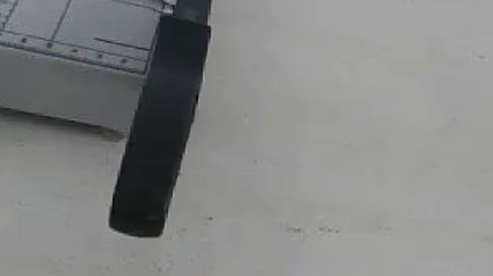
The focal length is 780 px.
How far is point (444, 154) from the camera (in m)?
0.407
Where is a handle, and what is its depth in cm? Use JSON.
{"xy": [164, 134], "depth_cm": 26.7}
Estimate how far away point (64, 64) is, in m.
0.328
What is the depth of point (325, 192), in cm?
36.5
